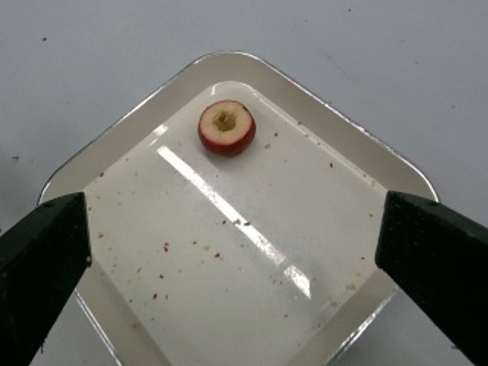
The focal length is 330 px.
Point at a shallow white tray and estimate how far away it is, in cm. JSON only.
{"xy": [232, 278], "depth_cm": 15.5}
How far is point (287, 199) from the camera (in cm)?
16.6
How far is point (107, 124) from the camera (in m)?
0.207
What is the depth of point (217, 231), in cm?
16.5
